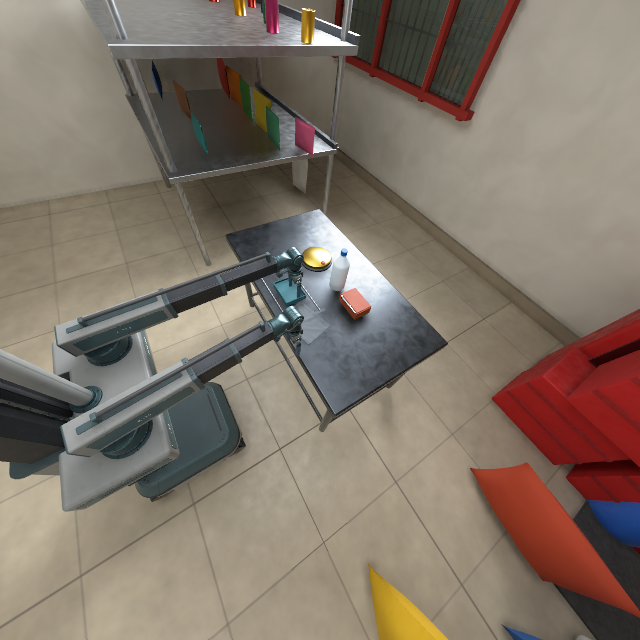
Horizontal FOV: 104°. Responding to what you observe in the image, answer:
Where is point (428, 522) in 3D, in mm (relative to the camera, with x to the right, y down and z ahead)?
(654, 1221, 1486)

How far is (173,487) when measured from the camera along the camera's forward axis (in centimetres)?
132.4

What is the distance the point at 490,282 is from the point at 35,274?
4433mm

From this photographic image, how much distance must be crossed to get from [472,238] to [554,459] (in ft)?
6.897

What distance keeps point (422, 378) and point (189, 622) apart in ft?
6.365

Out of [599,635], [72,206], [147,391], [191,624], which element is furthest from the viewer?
[72,206]

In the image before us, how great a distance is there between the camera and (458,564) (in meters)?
1.393

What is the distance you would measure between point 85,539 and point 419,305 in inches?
110.93

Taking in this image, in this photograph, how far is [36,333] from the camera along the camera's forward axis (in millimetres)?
1915

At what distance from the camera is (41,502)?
137.7 cm

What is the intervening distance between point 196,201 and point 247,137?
127.5cm

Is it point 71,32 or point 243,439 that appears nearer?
point 243,439

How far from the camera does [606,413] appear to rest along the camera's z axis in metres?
1.298

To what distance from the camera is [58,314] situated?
2021 mm

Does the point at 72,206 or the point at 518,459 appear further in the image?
the point at 72,206

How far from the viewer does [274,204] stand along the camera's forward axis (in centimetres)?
314.5

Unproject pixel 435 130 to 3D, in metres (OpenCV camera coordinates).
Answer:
(1.209, -1.983, 2.579)

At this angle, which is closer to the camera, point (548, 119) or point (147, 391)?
point (147, 391)

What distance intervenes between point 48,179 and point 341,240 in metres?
3.402

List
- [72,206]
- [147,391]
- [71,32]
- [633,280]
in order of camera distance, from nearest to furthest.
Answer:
[147,391] < [633,280] < [71,32] < [72,206]

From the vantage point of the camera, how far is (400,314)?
4.445 feet

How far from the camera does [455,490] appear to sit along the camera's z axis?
1.590 m

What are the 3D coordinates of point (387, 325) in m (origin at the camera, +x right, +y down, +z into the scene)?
(0.358, 0.029, 1.306)
